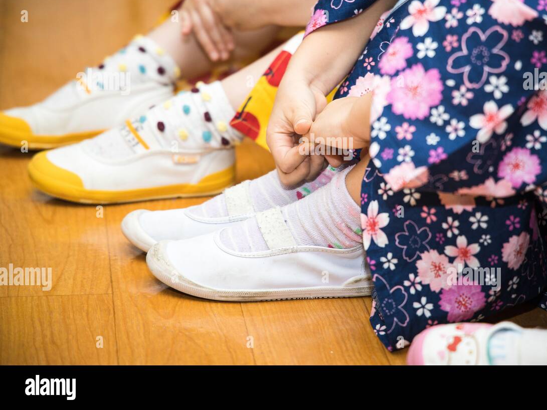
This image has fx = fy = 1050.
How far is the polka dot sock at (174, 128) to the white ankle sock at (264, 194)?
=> 127 mm.
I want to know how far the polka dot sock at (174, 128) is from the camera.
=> 924 mm.
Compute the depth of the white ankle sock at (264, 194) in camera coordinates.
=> 848 mm.
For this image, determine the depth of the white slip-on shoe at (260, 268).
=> 786 mm.
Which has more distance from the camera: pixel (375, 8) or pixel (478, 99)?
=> Pixel (375, 8).
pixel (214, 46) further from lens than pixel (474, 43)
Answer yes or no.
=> Yes.
